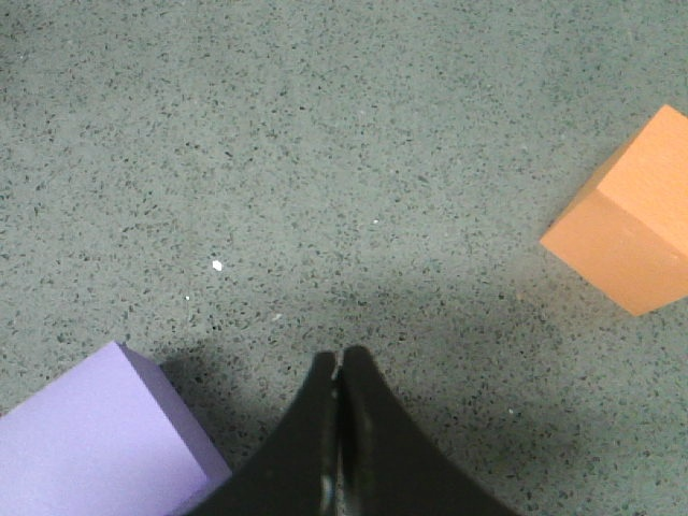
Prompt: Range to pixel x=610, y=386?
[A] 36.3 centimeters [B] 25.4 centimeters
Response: B

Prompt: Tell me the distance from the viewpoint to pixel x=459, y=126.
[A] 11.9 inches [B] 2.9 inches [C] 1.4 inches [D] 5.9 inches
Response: A

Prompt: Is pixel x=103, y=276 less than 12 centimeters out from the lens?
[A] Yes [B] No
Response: B

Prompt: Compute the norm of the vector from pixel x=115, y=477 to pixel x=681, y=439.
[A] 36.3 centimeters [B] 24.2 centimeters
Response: B

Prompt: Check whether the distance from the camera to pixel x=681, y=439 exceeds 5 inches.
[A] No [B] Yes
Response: B

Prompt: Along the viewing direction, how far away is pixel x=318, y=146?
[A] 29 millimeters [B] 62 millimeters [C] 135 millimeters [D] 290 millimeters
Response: D

